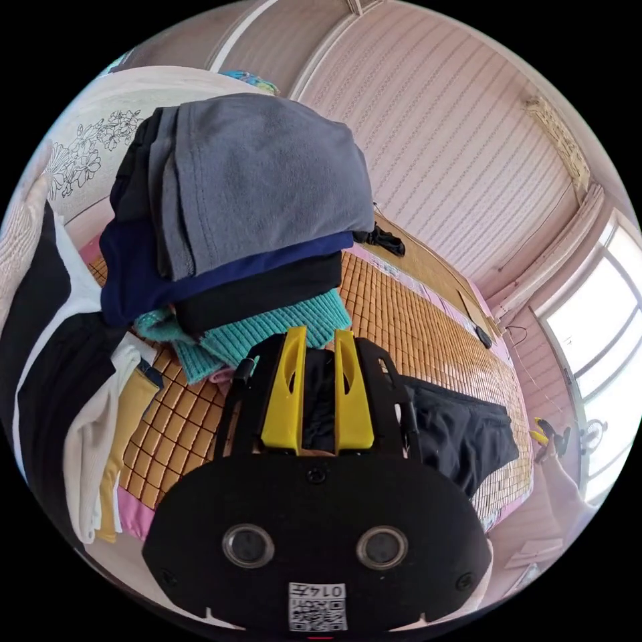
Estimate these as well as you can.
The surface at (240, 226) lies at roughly 13.8 centimetres from the camera.
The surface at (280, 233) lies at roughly 17.2 centimetres from the camera.
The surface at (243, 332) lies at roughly 19.6 centimetres from the camera.
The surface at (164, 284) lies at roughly 12.6 centimetres from the camera.
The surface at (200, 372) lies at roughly 18.2 centimetres from the camera.
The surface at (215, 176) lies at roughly 10.6 centimetres from the camera.
